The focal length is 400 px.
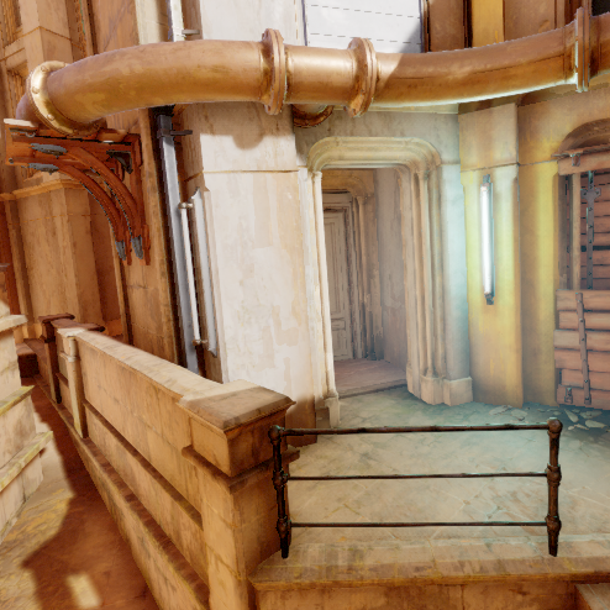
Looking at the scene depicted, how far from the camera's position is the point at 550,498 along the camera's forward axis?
2.72m

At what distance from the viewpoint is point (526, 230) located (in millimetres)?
4939

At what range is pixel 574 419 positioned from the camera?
470cm

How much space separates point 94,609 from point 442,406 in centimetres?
497

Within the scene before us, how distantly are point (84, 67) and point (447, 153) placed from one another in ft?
13.5

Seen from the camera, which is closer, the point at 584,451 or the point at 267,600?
the point at 267,600

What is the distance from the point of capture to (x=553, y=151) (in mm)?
4620

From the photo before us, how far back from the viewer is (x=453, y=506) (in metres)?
3.43

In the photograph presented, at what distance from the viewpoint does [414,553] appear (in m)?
2.93

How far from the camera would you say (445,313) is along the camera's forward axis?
5324mm

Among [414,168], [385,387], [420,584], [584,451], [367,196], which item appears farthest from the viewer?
[367,196]

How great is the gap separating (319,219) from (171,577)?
171 inches

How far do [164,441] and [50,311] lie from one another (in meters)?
10.8

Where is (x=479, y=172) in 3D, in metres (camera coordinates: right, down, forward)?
(2.26, -1.72, 4.93)

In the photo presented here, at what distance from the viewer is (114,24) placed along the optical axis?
16.6ft

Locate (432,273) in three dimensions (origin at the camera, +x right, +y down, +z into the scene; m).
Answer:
(1.76, -0.44, 5.34)

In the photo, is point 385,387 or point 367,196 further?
point 367,196

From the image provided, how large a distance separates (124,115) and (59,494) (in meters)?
6.23

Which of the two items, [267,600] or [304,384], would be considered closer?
[267,600]

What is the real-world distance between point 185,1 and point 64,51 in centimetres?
926

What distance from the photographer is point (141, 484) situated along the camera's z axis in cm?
491

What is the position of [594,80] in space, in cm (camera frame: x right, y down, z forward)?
(329, -255, 423)

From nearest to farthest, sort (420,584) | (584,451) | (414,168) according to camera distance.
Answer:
(420,584) → (584,451) → (414,168)
